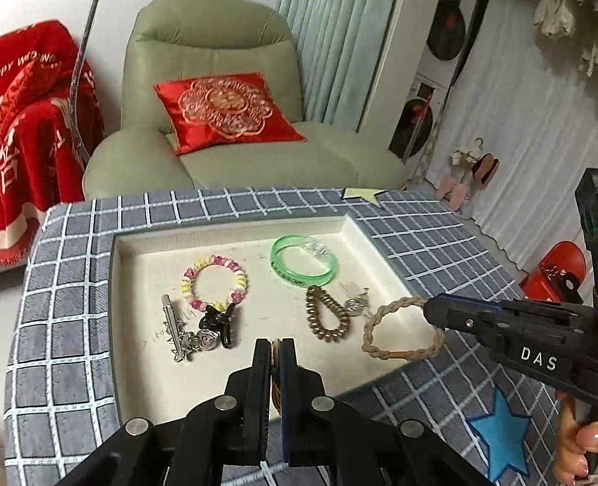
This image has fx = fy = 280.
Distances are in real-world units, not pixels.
Prompt: How much distance lies between pixel (152,72) and pixel (351,279), point to point?
Response: 41.0 inches.

Prompt: How much distance lies between pixel (350,400) and pixel (455,396), point to point?
Response: 5.0 inches.

Prompt: How much distance lies between pixel (332,32) and pixel (489,145), point to point?
Response: 63.1 inches.

Prompt: Which is more close to camera, pixel (351,279) or pixel (152,72)?
Response: Pixel (351,279).

Prompt: What's the depth to pixel (332,32)?
Response: 40.5 inches.

Prompt: Which one is closer up, pixel (377,119) or pixel (350,400)?
Response: Pixel (350,400).

